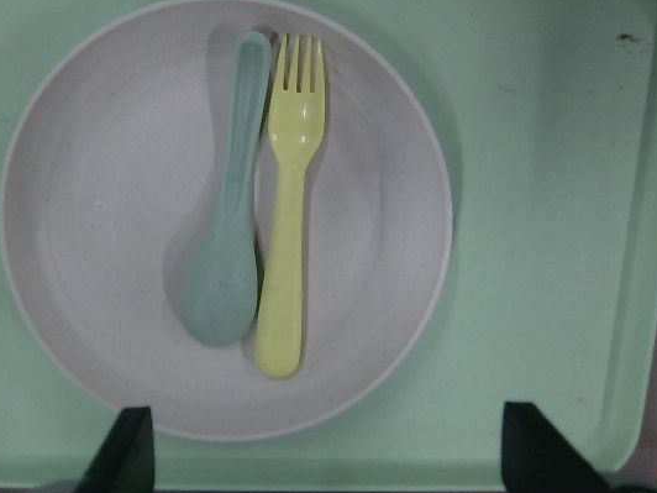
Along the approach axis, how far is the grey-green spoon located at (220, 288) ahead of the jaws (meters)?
That'd be 0.118 meters.
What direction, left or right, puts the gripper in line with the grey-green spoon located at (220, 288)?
Hmm, left.
